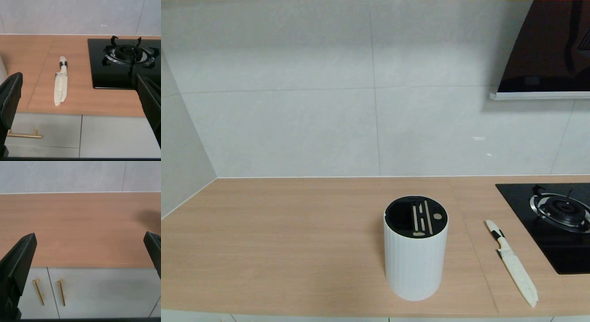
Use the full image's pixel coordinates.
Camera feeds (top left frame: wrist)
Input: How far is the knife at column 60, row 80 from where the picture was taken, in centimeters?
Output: 49.4 centimeters, roughly.
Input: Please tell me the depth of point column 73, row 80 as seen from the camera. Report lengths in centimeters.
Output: The depth is 52.0 centimeters.
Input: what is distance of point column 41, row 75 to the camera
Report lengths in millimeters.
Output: The camera is 535 millimeters from point column 41, row 75.
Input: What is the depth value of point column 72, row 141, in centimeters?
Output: It's roughly 52.9 centimeters from the lens.
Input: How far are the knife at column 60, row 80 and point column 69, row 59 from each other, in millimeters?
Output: 167 millimeters
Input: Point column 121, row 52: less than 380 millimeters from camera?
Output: No
